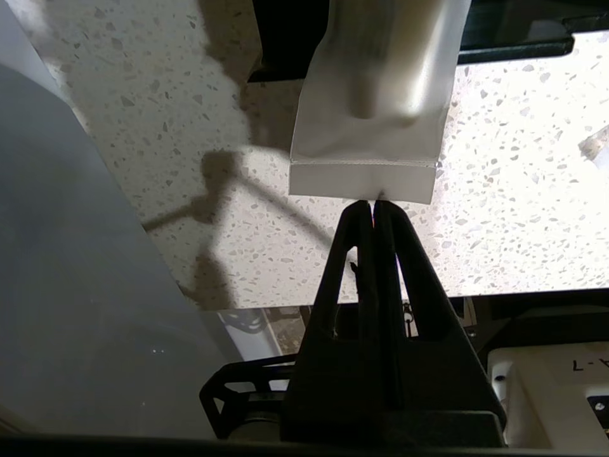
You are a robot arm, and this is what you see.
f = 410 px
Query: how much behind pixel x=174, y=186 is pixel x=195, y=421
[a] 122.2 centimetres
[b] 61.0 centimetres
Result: a
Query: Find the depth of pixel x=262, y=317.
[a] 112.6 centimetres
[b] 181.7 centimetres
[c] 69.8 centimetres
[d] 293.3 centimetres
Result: c
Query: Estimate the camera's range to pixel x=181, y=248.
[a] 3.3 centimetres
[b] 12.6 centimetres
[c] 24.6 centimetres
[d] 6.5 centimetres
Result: c
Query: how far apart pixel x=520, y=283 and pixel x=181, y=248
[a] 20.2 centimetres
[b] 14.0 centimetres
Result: a
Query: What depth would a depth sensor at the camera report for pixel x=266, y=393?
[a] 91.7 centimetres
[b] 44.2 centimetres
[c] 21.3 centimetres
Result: b
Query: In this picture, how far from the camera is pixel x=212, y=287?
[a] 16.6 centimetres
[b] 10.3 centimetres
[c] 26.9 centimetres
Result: c
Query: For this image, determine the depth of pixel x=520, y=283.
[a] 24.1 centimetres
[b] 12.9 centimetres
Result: a
